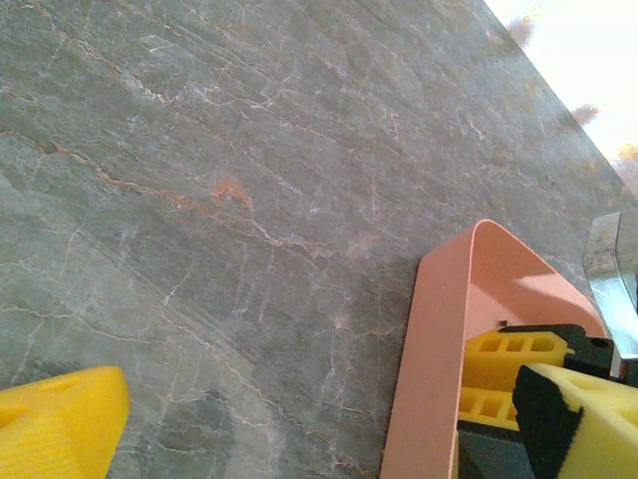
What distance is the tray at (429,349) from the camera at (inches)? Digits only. 7.2
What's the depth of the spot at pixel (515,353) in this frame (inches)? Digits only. 7.1
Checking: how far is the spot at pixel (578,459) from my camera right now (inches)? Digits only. 2.8
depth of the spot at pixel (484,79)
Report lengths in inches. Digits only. 14.8
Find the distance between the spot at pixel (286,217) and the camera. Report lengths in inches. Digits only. 7.6
